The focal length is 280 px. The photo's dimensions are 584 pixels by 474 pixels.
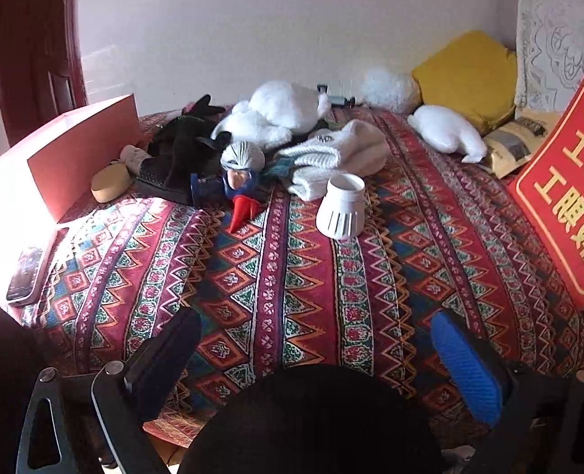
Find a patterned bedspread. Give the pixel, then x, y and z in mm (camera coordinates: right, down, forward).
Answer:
(362, 288), at (69, 51, 260)

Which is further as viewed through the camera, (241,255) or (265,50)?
(265,50)

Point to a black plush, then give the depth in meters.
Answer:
(187, 140), 0.389 meters

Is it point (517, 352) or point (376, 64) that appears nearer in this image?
point (517, 352)

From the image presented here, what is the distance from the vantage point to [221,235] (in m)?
0.325

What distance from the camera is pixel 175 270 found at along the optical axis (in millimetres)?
269

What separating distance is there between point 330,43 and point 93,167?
766 mm

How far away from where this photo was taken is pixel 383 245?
0.306m

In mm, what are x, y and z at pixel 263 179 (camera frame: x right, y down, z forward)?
(-43, -85, 399)

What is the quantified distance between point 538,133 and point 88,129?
36.87 inches

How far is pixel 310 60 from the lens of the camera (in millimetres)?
767

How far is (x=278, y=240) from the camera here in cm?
30.9

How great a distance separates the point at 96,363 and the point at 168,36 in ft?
3.298

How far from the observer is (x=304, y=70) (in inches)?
31.12

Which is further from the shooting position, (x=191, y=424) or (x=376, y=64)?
(x=376, y=64)

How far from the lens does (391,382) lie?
0.189 meters

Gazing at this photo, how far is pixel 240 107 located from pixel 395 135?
35.0cm

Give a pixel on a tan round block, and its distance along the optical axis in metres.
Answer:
(112, 183), 0.376 metres

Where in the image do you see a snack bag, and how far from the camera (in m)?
(515, 145), 0.435 m

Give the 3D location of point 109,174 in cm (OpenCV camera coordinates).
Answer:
(-32.1, -10.4, 39.6)

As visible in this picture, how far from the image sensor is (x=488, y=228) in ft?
1.085

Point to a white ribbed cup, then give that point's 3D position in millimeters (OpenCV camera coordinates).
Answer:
(342,205), at (55, -34, 295)

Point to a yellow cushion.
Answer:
[466, 73]
